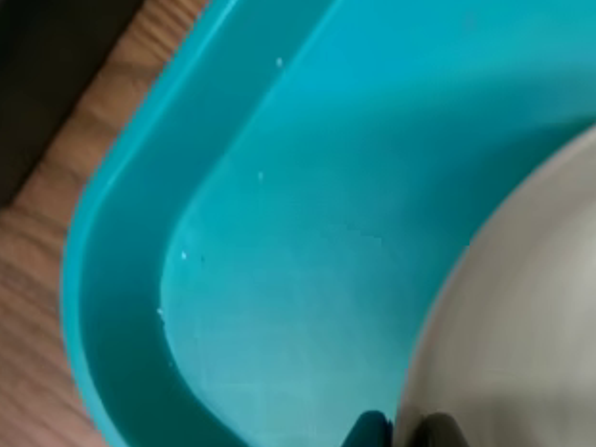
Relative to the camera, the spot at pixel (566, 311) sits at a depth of twelve centimetres.
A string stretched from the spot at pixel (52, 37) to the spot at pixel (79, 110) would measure three centimetres.
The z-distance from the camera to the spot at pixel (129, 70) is sixteen centimetres.
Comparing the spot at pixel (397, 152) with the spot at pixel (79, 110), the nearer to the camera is the spot at pixel (397, 152).
